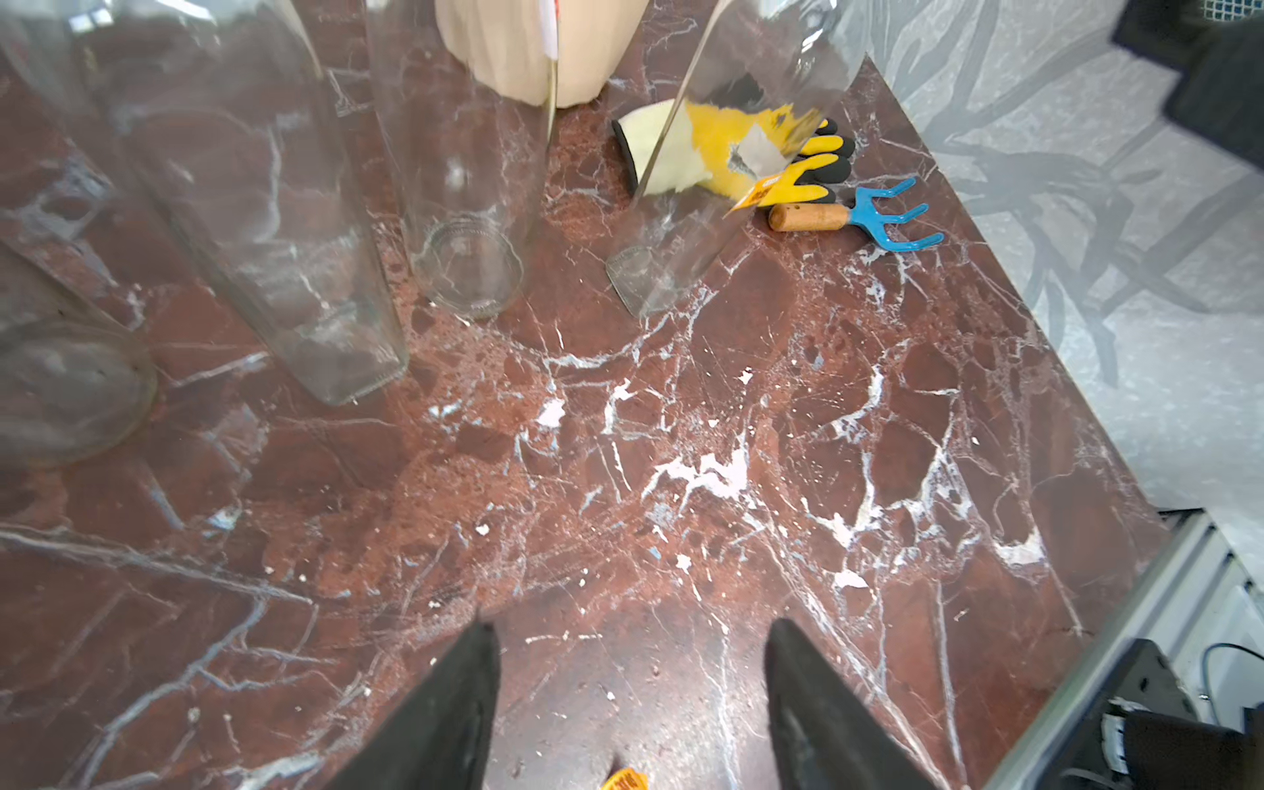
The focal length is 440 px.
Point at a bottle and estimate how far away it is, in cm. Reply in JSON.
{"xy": [191, 89], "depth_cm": 9.9}
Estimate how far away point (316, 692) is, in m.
0.212
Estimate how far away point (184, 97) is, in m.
0.099
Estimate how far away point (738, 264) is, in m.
0.388
